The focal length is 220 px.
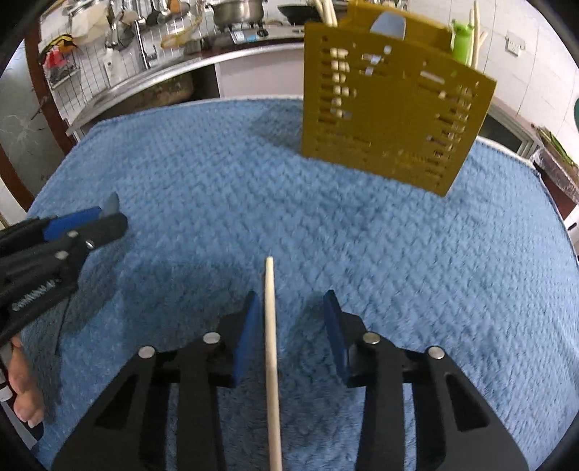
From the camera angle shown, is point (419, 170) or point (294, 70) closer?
point (419, 170)

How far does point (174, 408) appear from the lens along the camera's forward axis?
0.090m

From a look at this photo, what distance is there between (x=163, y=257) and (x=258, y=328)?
90 mm

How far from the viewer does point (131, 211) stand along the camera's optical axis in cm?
17.6

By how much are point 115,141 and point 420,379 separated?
18.31 inches

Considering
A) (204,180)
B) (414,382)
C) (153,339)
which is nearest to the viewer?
(414,382)

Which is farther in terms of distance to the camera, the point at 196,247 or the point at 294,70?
the point at 294,70

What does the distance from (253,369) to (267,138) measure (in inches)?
8.67

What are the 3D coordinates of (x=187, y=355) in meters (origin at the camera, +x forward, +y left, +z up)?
(0.063, 0.035, -0.041)

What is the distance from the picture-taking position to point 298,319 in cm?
12.5

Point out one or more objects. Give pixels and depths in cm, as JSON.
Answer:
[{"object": "pale wooden chopstick", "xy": [270, 326], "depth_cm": 12.0}]

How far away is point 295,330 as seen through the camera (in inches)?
4.79

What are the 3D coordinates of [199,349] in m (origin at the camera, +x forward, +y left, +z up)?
(0.068, 0.032, -0.040)

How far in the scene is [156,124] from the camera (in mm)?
284

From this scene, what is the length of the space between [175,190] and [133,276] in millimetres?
90

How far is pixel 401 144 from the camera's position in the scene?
0.527 feet

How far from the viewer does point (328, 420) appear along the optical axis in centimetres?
9.0

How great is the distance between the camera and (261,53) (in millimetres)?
721
